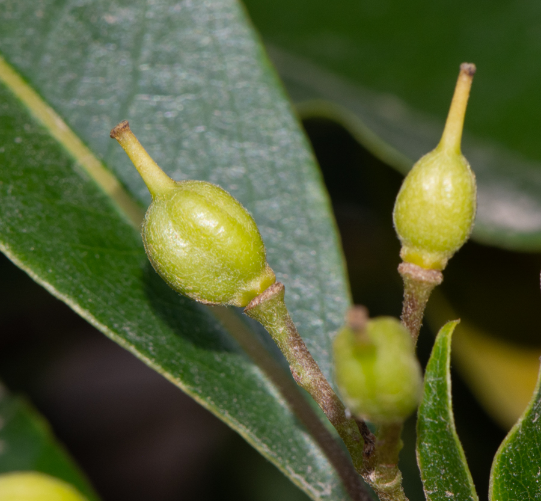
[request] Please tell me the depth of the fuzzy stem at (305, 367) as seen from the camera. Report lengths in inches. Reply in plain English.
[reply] Depth: 2.8 inches.
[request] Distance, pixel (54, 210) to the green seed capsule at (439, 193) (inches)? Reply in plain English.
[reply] I get 1.3 inches.
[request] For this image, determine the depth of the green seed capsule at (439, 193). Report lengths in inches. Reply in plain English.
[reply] Roughly 2.8 inches.
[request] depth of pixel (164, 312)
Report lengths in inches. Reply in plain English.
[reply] Maybe 3.4 inches.
